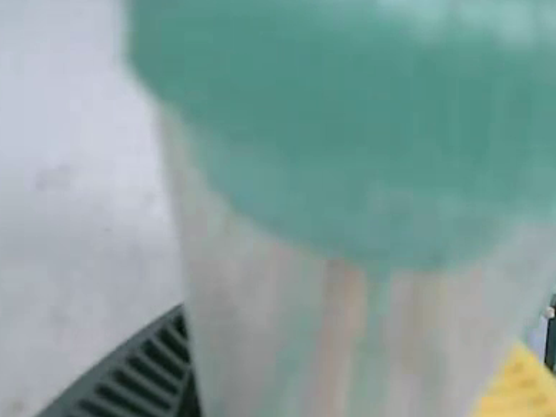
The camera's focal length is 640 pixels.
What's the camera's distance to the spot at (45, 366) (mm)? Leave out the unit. 251
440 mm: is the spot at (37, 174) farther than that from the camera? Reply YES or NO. NO.
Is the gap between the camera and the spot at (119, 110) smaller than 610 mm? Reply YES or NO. YES.
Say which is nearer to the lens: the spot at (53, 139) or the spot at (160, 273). spot at (160, 273)
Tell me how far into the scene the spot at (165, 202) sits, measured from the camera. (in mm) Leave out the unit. 302
